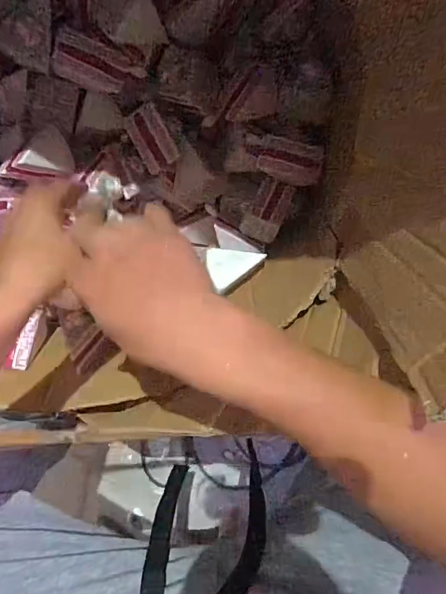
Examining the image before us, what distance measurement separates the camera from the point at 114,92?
1.815ft

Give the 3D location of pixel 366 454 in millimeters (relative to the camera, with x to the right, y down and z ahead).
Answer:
(87, 96, 258)

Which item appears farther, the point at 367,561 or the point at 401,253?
the point at 367,561

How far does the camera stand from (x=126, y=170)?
58.1cm

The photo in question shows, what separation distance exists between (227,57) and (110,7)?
0.15 m

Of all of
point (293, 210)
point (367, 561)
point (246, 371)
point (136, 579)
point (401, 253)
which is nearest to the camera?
point (246, 371)

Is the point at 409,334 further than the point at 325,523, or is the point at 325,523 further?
the point at 325,523

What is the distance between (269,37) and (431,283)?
40.6 cm

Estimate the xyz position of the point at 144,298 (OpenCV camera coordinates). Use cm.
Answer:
(-5.3, 0.1, 27.9)

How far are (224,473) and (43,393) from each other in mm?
446

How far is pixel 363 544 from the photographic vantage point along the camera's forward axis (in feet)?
1.22

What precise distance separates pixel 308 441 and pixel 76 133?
0.51 metres

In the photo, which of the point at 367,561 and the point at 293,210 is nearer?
the point at 367,561

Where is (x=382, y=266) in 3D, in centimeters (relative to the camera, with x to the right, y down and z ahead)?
(13.2, -2.5, 34.9)

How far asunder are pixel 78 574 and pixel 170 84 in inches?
22.73

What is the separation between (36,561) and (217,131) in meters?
0.54

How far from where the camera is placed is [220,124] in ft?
1.89

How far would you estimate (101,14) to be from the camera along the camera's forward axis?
0.51 meters

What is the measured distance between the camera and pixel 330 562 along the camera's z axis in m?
0.38

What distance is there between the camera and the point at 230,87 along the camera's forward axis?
55.5 cm

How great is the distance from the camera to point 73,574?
16.36 inches

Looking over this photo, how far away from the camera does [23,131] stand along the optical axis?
569 millimetres

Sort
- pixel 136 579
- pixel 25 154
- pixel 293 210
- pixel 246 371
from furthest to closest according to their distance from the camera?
pixel 293 210
pixel 25 154
pixel 136 579
pixel 246 371
